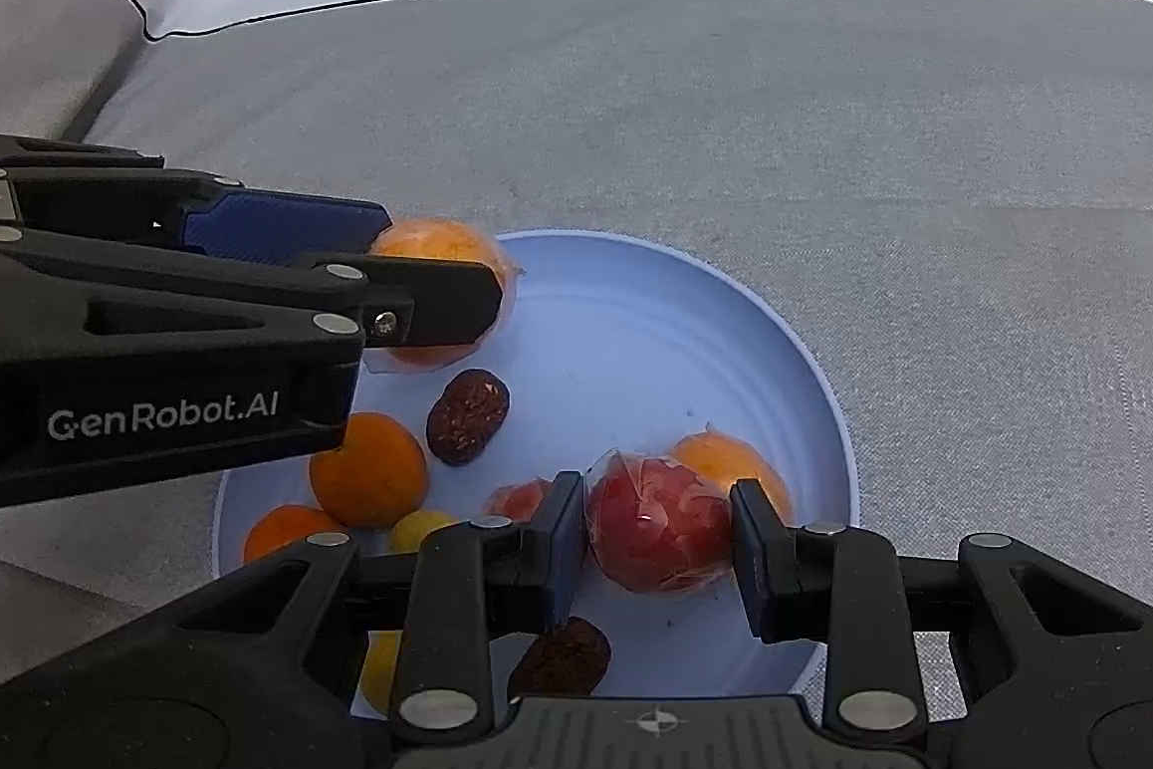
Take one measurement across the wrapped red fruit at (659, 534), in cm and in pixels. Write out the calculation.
Actual span ≈ 2.6 cm
Edge pixels: (659, 456), (659, 593)
Span in pixels = 593 − 456 = 137 px
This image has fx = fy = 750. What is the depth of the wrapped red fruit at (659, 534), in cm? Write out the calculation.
Depth = focal length × actual span ÷ span in pixels = 750 × 2.6 ÷ 137 = 14.2 cm
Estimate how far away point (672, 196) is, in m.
0.313
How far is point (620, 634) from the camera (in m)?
0.204
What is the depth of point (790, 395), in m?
0.233
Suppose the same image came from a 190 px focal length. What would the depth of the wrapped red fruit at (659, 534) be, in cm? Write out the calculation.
Depth = focal length × actual span ÷ span in pixels = 190 × 2.6 ÷ 137 = 3.6 cm
